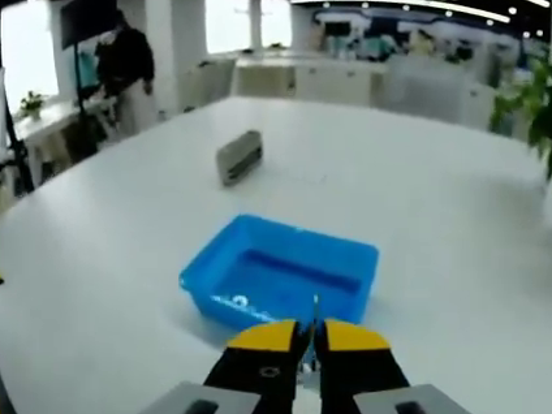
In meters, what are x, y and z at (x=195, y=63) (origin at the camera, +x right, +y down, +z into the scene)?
(-1.257, -2.110, 3.603)

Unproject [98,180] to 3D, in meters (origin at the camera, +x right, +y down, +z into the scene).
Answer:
(-0.427, -0.053, 0.558)

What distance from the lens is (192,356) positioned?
0.23 m

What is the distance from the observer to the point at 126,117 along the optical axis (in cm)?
200.0

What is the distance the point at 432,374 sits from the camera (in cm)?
18.9

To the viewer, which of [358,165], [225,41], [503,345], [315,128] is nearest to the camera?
[503,345]

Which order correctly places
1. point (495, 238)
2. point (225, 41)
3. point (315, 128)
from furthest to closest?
1. point (225, 41)
2. point (315, 128)
3. point (495, 238)

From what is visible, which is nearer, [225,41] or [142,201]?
[142,201]

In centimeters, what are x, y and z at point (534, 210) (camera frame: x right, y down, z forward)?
(48.7, 2.0, 35.2)

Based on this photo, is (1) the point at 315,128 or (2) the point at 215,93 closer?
(1) the point at 315,128

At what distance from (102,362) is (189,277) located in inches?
5.72

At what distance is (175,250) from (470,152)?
27.47 inches

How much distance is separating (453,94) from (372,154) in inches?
42.65

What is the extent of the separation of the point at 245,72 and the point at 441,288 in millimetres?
3430

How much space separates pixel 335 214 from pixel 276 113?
578 mm

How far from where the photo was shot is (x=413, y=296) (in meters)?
0.27

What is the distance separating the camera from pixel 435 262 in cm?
30.3

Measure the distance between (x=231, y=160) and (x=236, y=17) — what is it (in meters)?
5.27

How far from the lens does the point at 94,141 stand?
1809 millimetres

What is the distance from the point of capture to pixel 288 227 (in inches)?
11.99

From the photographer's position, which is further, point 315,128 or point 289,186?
point 315,128

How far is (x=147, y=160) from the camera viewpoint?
24.70 inches

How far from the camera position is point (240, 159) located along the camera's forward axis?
1.627ft
